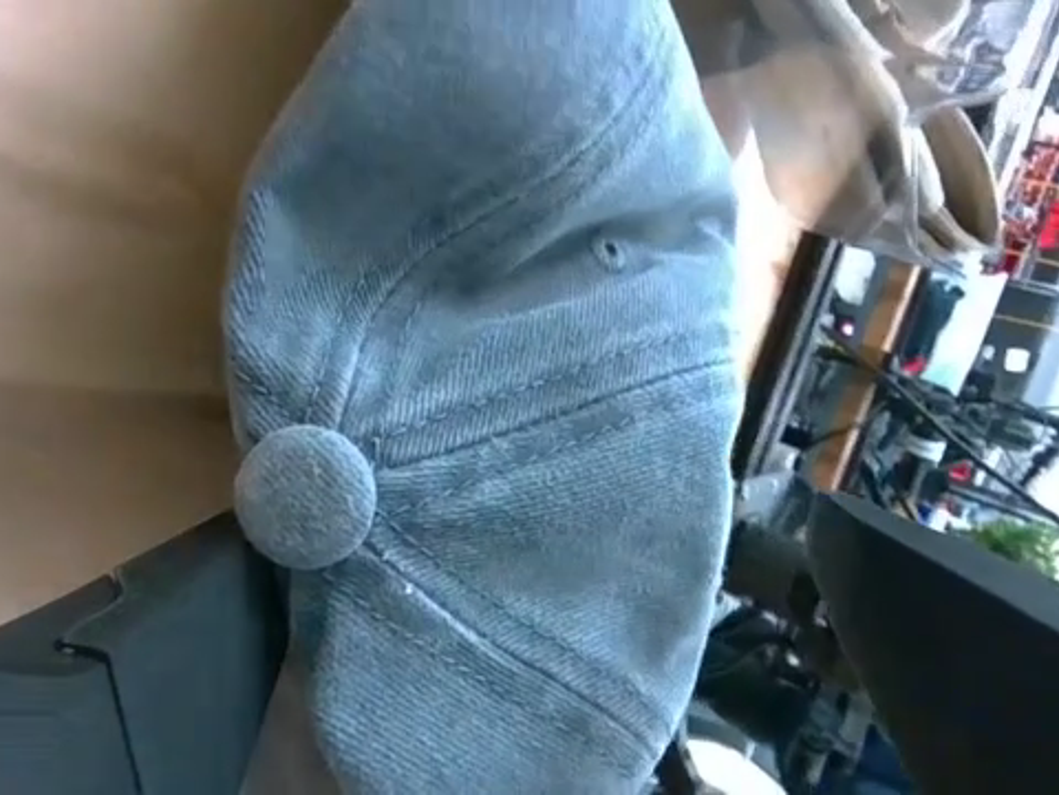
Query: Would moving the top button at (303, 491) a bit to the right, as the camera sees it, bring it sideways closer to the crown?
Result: yes
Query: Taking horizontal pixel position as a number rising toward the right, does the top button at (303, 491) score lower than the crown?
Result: yes
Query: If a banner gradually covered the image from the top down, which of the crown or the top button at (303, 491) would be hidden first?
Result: the crown
